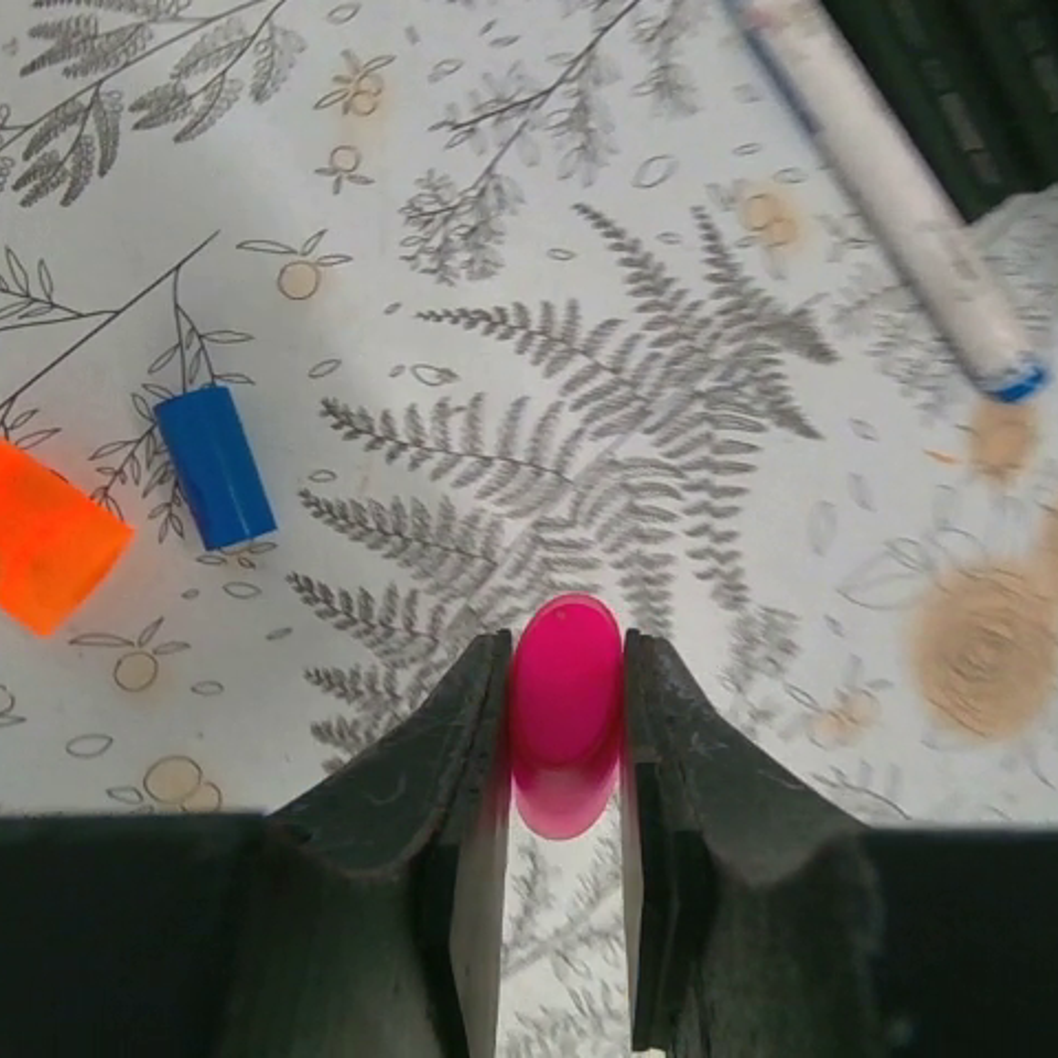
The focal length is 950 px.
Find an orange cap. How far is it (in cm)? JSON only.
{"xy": [14, 530], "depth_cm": 17.8}
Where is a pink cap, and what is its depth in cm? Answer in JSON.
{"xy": [565, 662], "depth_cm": 12.6}
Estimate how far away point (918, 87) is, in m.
0.216
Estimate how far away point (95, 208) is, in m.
0.189
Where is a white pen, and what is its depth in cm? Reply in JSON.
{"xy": [865, 148], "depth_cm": 21.6}
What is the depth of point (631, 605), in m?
0.220
